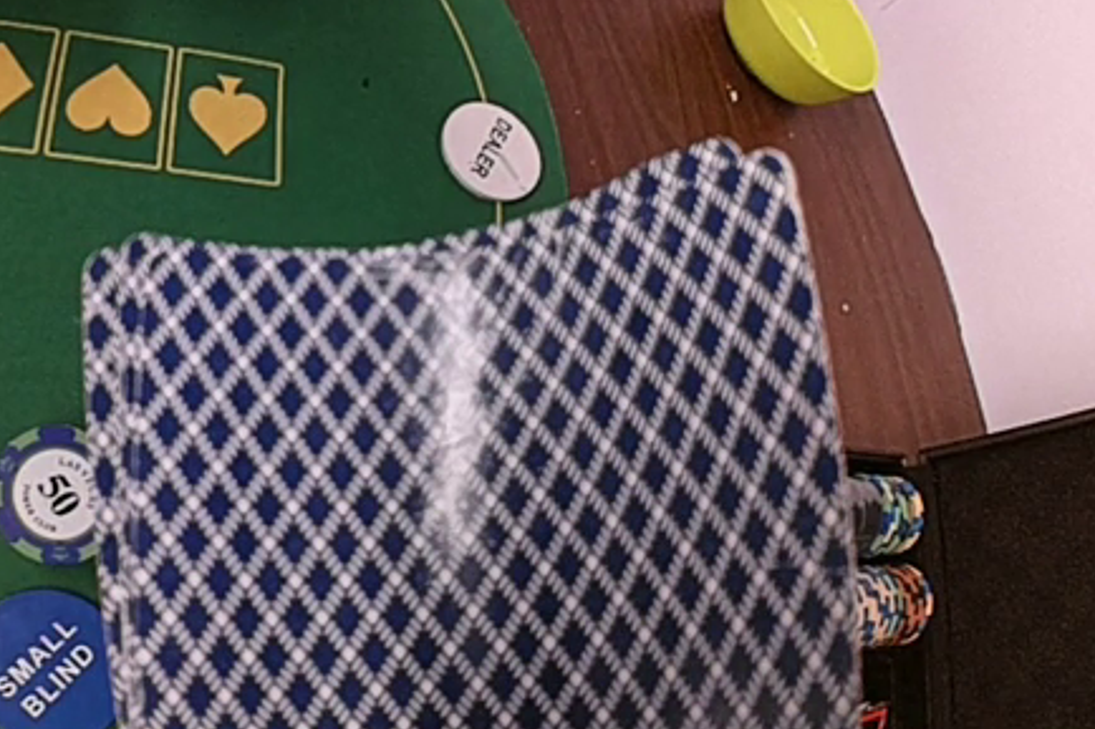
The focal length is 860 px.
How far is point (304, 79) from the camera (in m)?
0.34
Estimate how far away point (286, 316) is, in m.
0.07
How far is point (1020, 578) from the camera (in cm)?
33.3
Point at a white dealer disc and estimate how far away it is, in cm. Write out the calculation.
Location: (493, 152)
Edges: (451, 113), (531, 193)
Apparent size = √((531 - 451)² + (193 - 113)²) = 113 px
True size ≈ 4.8 cm
Distance from the camera = focal length · true size / apparent size = 860 · 4.8 / 113 = 36.5 cm
